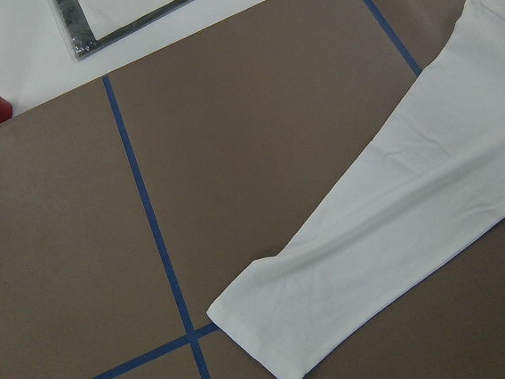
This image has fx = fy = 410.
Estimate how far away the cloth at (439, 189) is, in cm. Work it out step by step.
Actual span ≈ 16.9 cm
Opposite edges: (375, 136), (487, 229)
Apparent span = √((487 - 375)² + (229 - 136)²) = 146 px
Depth = focal length × actual span / apparent span = 410 × 16.9 / 146 = 47.5 cm
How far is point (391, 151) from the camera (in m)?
0.521
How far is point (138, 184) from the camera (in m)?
0.559
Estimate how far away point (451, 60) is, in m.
0.551
